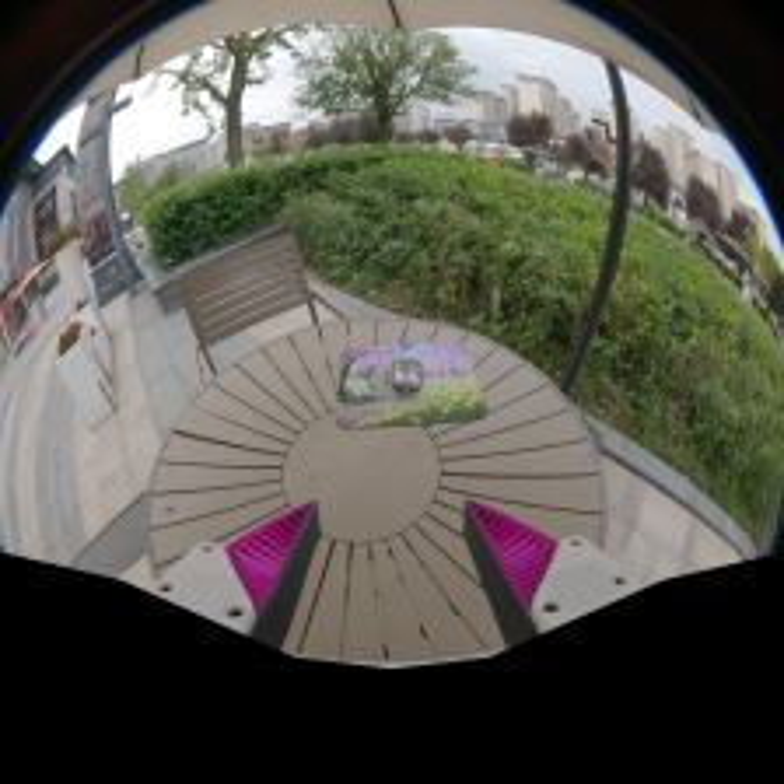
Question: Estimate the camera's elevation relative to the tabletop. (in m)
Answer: Approximately 0.421 m.

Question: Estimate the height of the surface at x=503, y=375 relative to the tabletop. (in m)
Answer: Approximately 0.000 m.

